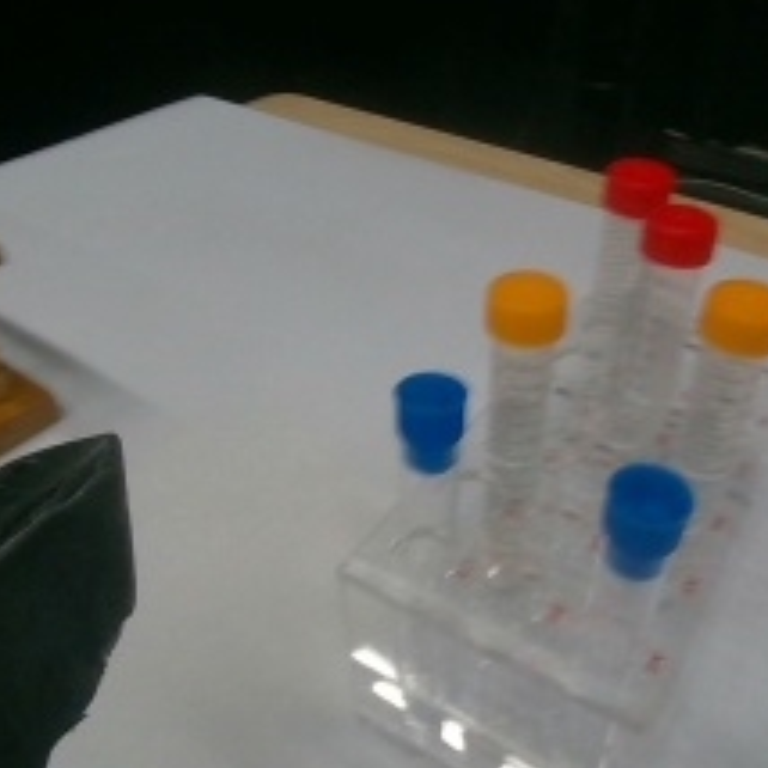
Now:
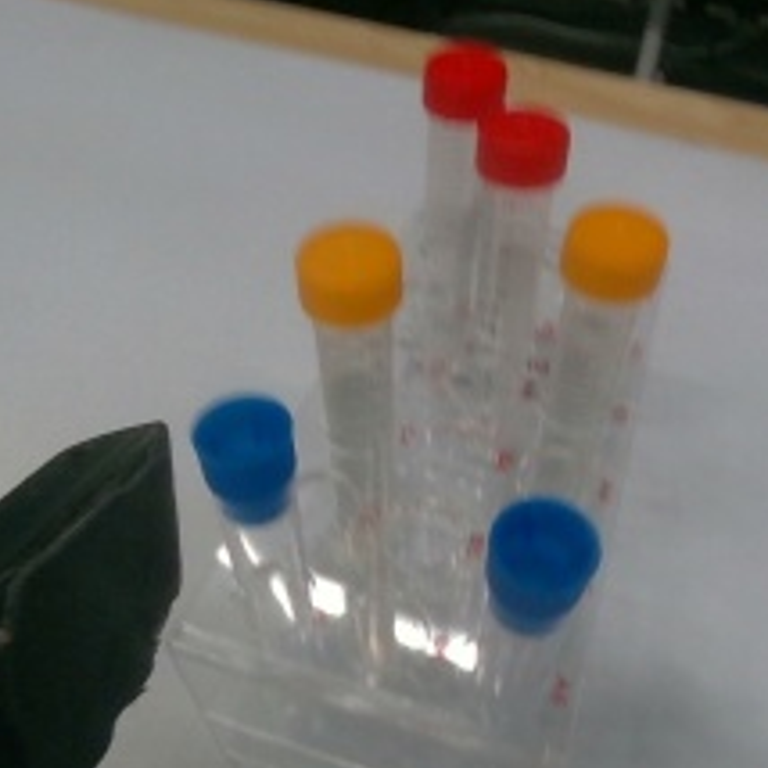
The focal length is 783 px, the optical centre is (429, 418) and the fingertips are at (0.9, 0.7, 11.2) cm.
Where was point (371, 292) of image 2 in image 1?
[540, 317]
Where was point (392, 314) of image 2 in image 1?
[555, 346]
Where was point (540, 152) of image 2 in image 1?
[691, 236]
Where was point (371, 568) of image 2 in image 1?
[509, 546]
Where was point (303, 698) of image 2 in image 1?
[440, 631]
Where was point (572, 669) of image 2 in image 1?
[668, 648]
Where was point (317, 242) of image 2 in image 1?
[505, 279]
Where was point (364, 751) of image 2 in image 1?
[480, 704]
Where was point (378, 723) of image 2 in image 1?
[497, 656]
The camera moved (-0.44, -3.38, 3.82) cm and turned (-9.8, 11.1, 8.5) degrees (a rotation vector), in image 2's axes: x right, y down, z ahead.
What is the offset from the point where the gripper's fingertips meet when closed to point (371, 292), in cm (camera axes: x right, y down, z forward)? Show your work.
In image 1: (540, 317)
Lens distortion: small
Without the rotation = (540, 317) rotated by (9.8, -11.1, -8.5) degrees = (362, 173)
Shift in y = 173 − 292 = -119 px
Pixels from centre = 173 − 418 = -245 px
Depth = (focal length × move down − pixels from centre × move ahead) / shift = (783 × (-3.38) − (-245) × 3.82) / (-119) = (-2646.54 − (-935.9)) / (-119) = -1710.64 / (-119) = 14.4 cm
Right of the camera = (x − centre x) × depth / focal length = (371 − 429) × 14.4 / 783 = -1.1 cm
Down from the camera = (y − centre y) × depth / focal length = (292 − 418) × 14.4 / 783 = -2.3 cm
From the fingertips = (right, down, depth) − fingertips = (-1.1, -2.3, 14.4) − (0.9, 0.7, 11.2) = (-2.0, -3.0, 3.2) cm
Would the fingertips close on that exact spot? no
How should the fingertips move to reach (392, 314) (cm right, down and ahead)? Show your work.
In image 1: (555, 346)
Lens distortion: small
Without the rotation = (555, 346) rotated by (9.8, -11.1, -8.5) degrees = (382, 202)
Shift in y = 202 − 314 = -112 px
Pixels from centre = 202 − 418 = -216 px
Depth = (focal length × move down − pixels from centre × move ahead) / shift = (783 × (-3.38) − (-216) × 3.82) / (-112) = (-2646.54 − (-825.12)) / (-112) = -1821.42 / (-112) = 16.3 cm
Right of the camera = (x − centre x) × depth / focal length = (392 − 429) × 16.3 / 783 = -0.8 cm
Down from the camera = (y − centre y) × depth / focal length = (314 − 418) × 16.3 / 783 = -2.2 cm
From the fingertips = (right, down, depth) − fingertips = (-0.8, -2.2, 16.3) − (0.9, 0.7, 11.2) = (-1.7, -2.9, 5.1) cm
Would the fingertips close on that exact spot? no
